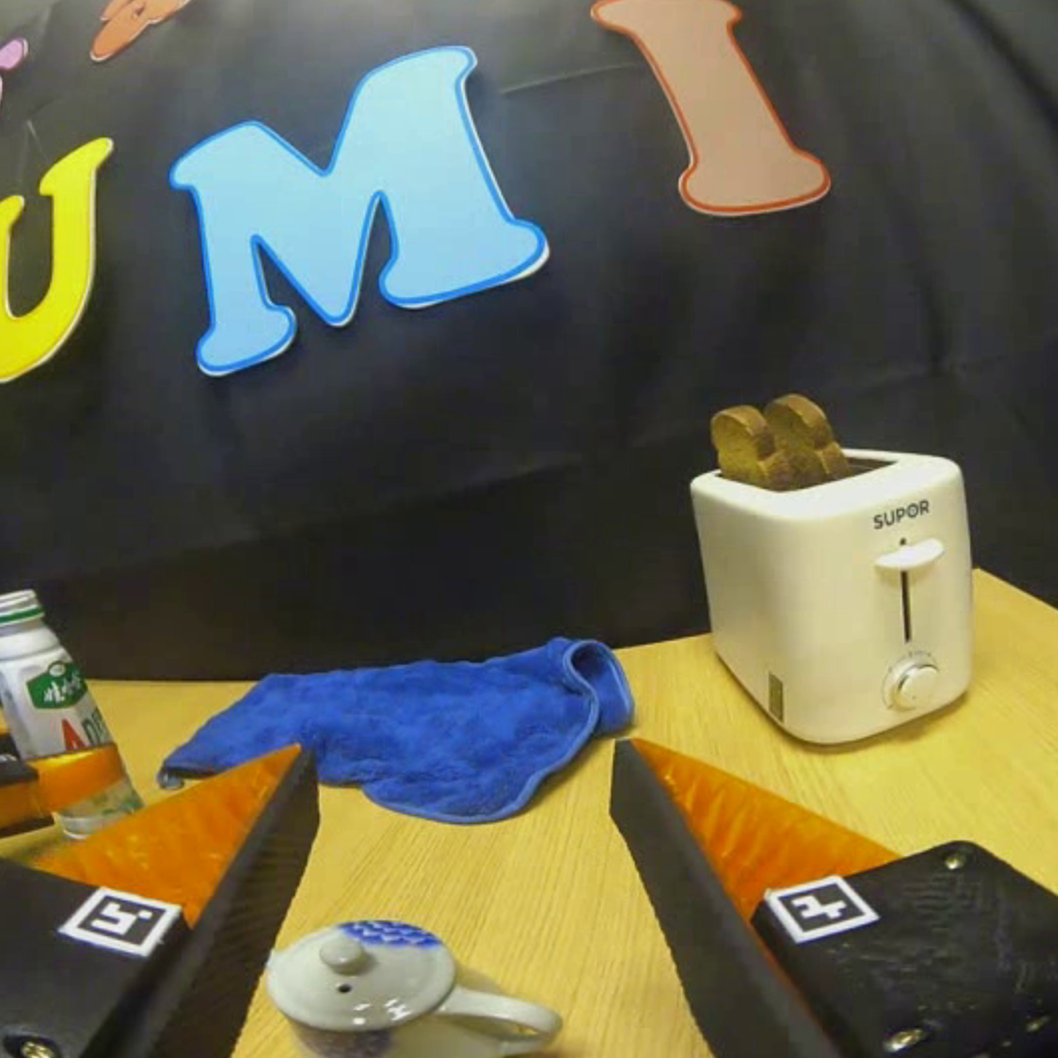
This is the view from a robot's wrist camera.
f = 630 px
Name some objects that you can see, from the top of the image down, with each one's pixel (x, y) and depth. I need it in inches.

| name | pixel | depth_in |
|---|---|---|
| blue letter M | [408, 144] | 21.2 |
| white toaster | [843, 607] | 10.7 |
| blue cloth | [426, 739] | 16.0 |

